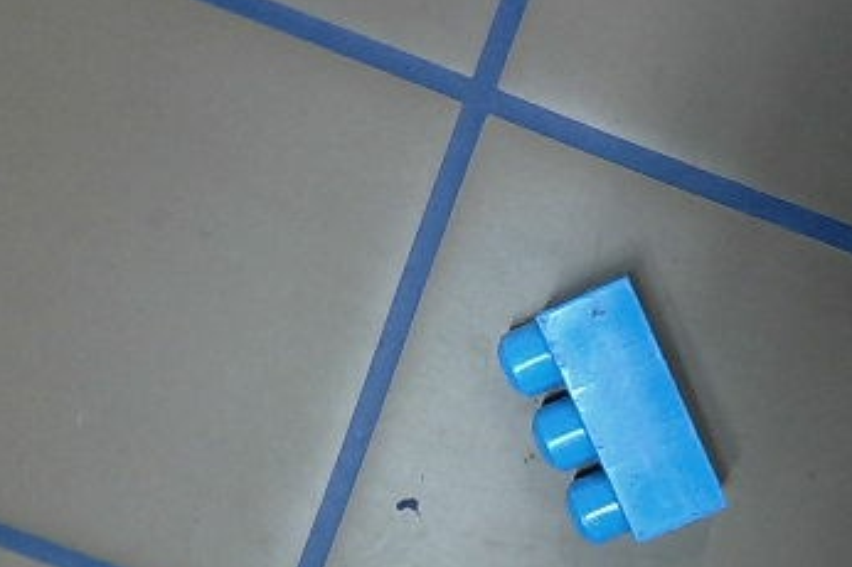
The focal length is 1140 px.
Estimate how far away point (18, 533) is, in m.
0.469
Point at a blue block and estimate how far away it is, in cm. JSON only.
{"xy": [619, 425], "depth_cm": 42.6}
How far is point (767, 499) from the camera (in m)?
0.459
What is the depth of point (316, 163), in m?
0.450
